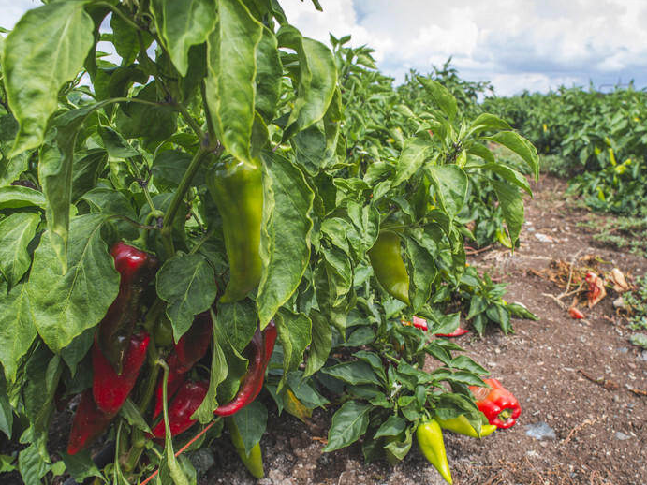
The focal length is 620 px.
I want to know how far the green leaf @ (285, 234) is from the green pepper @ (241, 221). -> I'd say 5.6 cm.
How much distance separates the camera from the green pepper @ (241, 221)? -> 54.1 cm.
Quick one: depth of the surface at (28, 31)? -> 42.1 cm.
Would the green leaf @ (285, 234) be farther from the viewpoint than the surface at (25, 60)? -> yes
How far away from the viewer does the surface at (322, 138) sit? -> Close to 61.1 cm.
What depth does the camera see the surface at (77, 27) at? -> Approximately 44.0 cm.
